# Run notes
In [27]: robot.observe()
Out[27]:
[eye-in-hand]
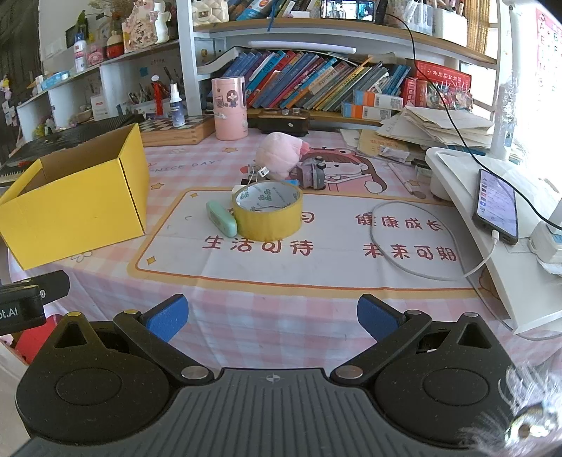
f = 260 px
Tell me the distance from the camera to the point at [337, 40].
approx. 65.6 cm
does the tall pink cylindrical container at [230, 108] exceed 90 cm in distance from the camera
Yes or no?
no
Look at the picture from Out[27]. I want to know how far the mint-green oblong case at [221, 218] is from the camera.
approx. 33.0 cm
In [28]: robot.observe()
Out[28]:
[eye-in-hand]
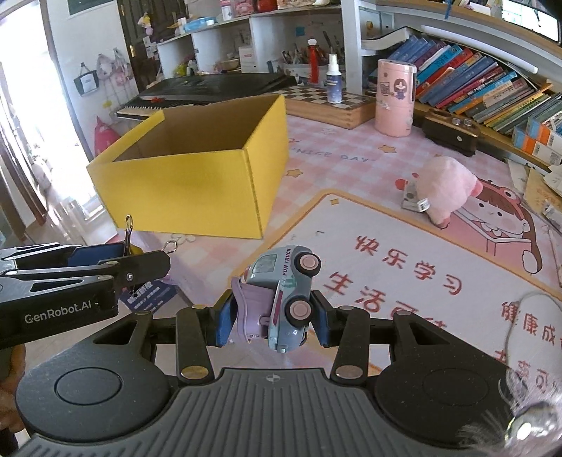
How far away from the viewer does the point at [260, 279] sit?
approx. 13.1 cm
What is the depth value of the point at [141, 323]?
approx. 7.7 cm
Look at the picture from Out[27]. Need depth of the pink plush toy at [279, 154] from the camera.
approx. 39.7 cm
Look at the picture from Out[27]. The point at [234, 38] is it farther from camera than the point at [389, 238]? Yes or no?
yes
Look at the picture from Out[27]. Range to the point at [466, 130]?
approx. 42.7 cm
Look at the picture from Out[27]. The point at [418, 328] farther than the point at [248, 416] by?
approx. 3.0 cm
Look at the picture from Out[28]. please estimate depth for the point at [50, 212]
approx. 200.8 cm
